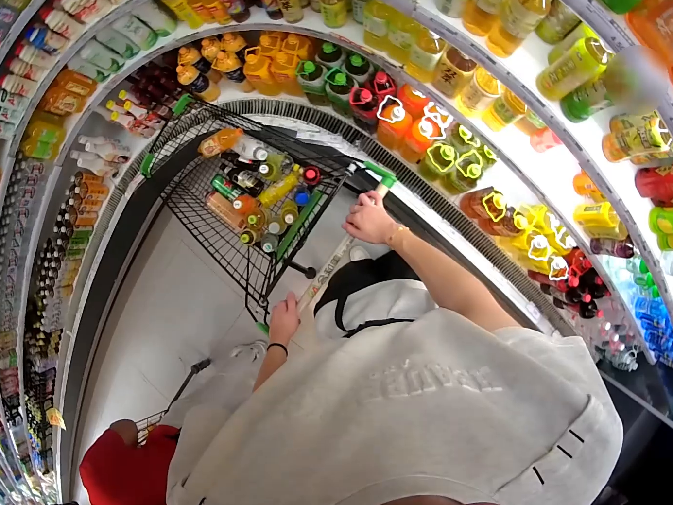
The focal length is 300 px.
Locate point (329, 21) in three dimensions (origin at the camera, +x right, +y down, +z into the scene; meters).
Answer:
(-0.023, -0.676, 0.686)

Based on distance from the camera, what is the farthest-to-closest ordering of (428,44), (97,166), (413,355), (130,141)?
(130,141), (97,166), (428,44), (413,355)

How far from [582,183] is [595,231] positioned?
0.491 feet

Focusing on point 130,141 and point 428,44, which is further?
point 130,141

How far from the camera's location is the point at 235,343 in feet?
5.836

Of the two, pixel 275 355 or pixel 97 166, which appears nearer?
pixel 275 355

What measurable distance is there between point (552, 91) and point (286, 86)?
101.3cm

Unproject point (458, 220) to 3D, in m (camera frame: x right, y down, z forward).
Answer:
(0.496, -0.126, 1.140)

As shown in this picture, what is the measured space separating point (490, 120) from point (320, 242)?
1112 millimetres

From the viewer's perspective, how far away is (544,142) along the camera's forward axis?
0.652m

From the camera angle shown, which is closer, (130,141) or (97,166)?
(97,166)

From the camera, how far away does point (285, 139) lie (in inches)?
39.21

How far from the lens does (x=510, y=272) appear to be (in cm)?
113.3

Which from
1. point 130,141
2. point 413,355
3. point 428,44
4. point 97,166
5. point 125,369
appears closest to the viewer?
point 413,355

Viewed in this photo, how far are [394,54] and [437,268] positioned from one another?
615 millimetres

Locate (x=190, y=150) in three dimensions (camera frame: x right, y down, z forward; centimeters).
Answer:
(-73.9, -50.7, 131.5)

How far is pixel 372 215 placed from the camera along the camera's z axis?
665mm

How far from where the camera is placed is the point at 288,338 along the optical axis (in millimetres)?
711

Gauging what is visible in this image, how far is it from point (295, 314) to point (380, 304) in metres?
0.251

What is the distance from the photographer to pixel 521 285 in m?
1.128

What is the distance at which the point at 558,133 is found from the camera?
1.467 ft

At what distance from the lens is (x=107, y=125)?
1230 millimetres

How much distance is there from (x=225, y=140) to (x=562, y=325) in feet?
5.654
